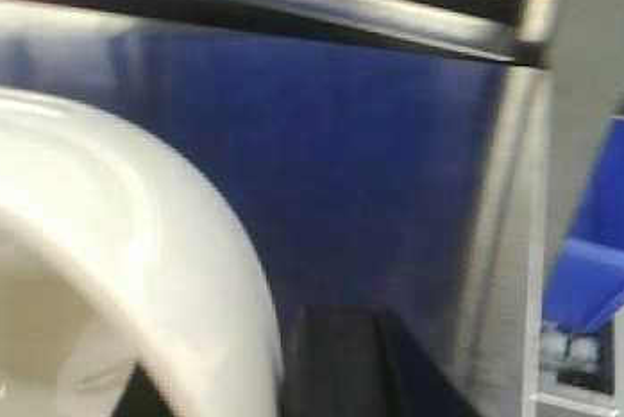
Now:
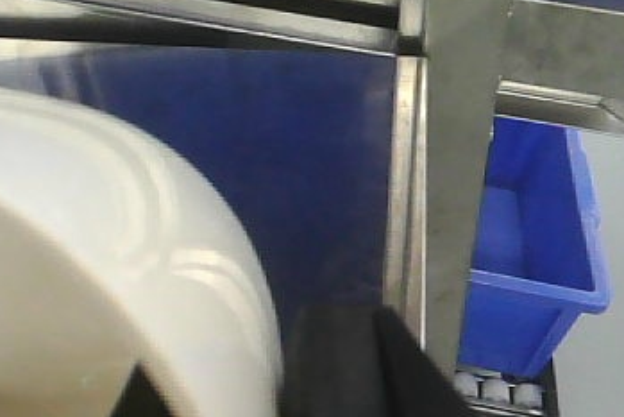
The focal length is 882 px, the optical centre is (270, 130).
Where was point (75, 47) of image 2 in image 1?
[159, 28]
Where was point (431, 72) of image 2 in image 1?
[552, 88]
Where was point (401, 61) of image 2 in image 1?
[520, 73]
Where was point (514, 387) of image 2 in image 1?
[571, 339]
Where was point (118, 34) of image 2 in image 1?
[209, 10]
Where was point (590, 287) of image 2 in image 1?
out of view
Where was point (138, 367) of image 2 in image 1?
on the gripper
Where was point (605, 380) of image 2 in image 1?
out of view
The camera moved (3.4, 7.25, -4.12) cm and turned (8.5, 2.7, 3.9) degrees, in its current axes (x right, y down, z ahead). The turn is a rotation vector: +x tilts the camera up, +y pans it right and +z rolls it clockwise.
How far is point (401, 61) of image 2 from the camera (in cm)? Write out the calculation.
Same point in image 1: (520, 73)
Lens distortion: small
With the camera's turn undone = (520, 73) rotated by (-8.5, -2.7, -3.9) degrees = (476, 189)
Shift in y = 189 - 61 = 128 px
Pixels from centre = 189 - 130 = 59 px
Depth = (focal length * move down - pixels from centre * move ahead) / shift = (882 * 7.25 - 59 * (-4.12)) / 128 = (6394.5 - (-243.08)) / 128 = 6637.58 / 128 = 51.9 cm
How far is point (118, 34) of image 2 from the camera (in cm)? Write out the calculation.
Same point in image 1: (209, 10)
Lens distortion: small
With the camera's turn undone = (209, 10) rotated by (-8.5, -2.7, -3.9) degrees = (164, 147)
Shift in y = 147 - 34 = 113 px
Pixels from centre = 147 - 130 = 17 px
Depth = (focal length * move down - pixels from centre * move ahead) / shift = (882 * 7.25 - 17 * (-4.12)) / 113 = (6394.5 - (-70.04)) / 113 = 6464.54 / 113 = 57.2 cm
